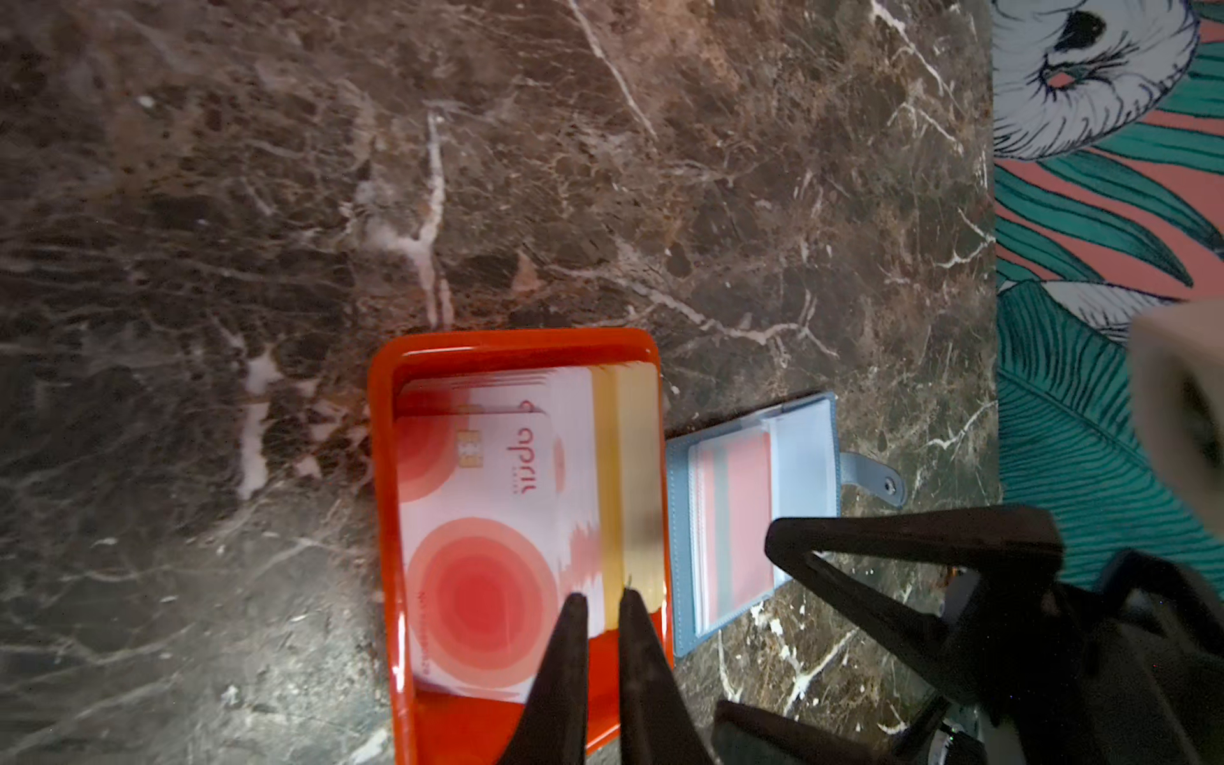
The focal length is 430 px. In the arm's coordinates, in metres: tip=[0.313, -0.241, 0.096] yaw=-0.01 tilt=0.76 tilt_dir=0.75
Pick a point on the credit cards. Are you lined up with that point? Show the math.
Credit cards: at (483, 530)
Where the gripper would land if lowered straight down: (506, 547)
Error right in the image ≈ -0.006 m
Error up in the image ≈ 0.004 m
Image right, in the arm's axes = (cos(yaw), sin(yaw)) = (cos(-0.01), sin(-0.01)) = (1.000, -0.010)
Image up, in the arm's axes = (-sin(yaw), cos(yaw)) = (0.010, 1.000)
Move = error right × image right + error up × image up = -0.006 × (1.000, -0.010) + 0.004 × (0.010, 1.000) = (-0.006, 0.004) m
New position = tip + move = (0.313, -0.241) + (-0.006, 0.004) = (0.307, -0.237) m
Distance to move = √((-0.006)² + 0.004²) = 0.007 m
Lined up (within 0.02 m)? 0.007 < 0.02, so yes
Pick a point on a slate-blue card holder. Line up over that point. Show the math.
Slate-blue card holder: at (805, 431)
Where the gripper would land if lowered straight down: (506, 547)
Error right in the image ≈ 0.208 m
Error up in the image ≈ 0.019 m
Image right, in the arm's axes = (cos(yaw), sin(yaw)) = (cos(-0.01), sin(-0.01)) = (1.000, -0.010)
Image up, in the arm's axes = (-sin(yaw), cos(yaw)) = (0.010, 1.000)
Move = error right × image right + error up × image up = 0.208 × (1.000, -0.010) + 0.019 × (0.010, 1.000) = (0.208, 0.017) m
New position = tip + move = (0.313, -0.241) + (0.208, 0.017) = (0.521, -0.224) m
Distance to move = √(0.208² + 0.017²) = 0.209 m
Lined up before the move (within 0.02 m)? 0.209 ≥ 0.02, so no
